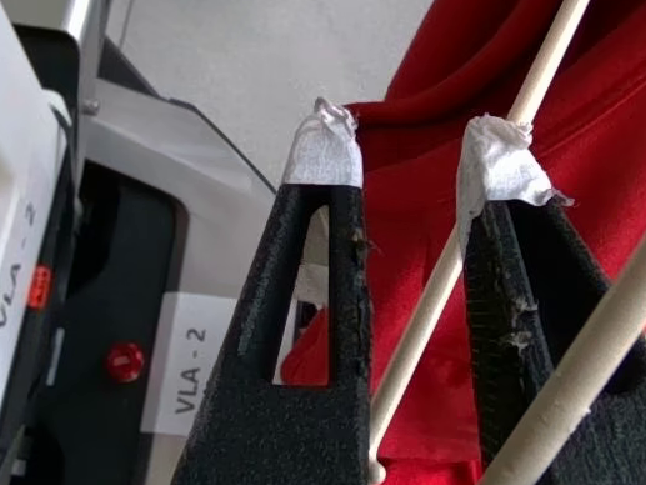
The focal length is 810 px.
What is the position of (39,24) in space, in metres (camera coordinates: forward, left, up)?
(0.430, 0.152, 0.117)

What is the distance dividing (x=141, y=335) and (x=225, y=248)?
90 mm

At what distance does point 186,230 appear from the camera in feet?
2.109

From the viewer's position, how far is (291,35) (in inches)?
39.47

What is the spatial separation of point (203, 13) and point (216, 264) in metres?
0.486

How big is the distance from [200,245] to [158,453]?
155mm

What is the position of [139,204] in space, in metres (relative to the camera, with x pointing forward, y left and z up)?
(0.650, 0.145, 0.032)

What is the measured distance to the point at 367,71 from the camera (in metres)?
0.993

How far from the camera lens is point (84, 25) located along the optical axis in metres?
0.440

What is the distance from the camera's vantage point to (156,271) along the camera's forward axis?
2.070 ft

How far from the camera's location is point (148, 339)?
0.613 meters

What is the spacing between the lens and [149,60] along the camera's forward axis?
3.210 feet

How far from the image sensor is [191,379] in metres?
0.604

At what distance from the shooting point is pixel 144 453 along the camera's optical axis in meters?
0.587

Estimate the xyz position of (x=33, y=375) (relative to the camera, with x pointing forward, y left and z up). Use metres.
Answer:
(0.422, 0.146, -0.066)
